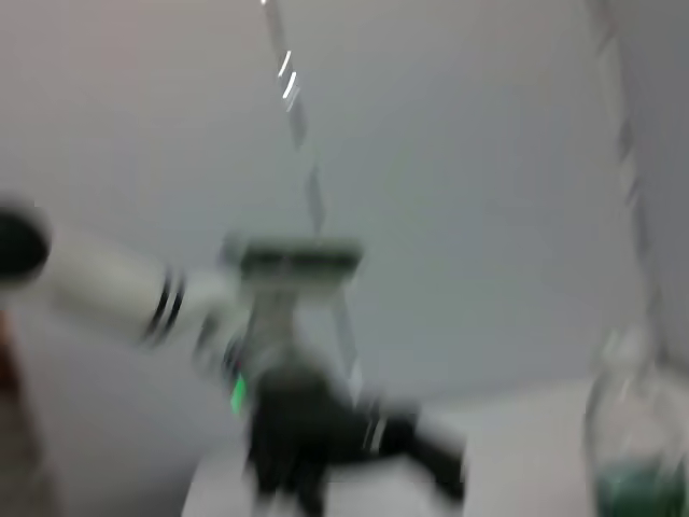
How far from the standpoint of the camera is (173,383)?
2.659 ft

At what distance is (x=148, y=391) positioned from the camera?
2.651 feet

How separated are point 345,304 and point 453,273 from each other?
0.477 feet

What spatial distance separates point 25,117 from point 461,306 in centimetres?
56.9

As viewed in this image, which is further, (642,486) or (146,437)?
(146,437)

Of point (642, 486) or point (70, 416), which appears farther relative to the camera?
point (70, 416)

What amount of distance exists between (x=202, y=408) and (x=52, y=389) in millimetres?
179

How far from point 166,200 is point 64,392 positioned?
26.3 cm

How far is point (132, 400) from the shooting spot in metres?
0.807

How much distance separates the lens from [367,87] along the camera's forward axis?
0.803 m

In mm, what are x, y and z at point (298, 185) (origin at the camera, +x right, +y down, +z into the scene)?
(-66, -92, 806)

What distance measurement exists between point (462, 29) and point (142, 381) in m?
0.585

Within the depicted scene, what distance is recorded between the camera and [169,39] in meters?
0.769

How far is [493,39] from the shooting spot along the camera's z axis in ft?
2.665

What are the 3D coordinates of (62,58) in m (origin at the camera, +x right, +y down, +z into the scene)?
(-0.329, -0.230, 0.752)

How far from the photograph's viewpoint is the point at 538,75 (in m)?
0.821

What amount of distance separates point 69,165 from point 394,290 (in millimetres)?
417

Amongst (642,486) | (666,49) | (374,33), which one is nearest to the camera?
(642,486)

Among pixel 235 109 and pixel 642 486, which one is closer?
pixel 642 486

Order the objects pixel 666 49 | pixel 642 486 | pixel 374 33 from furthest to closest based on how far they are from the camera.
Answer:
1. pixel 374 33
2. pixel 666 49
3. pixel 642 486

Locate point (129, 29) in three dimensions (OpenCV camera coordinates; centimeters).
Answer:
(-25.7, -26.7, 76.1)

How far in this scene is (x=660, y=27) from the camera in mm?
706

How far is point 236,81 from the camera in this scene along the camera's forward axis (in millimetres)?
784
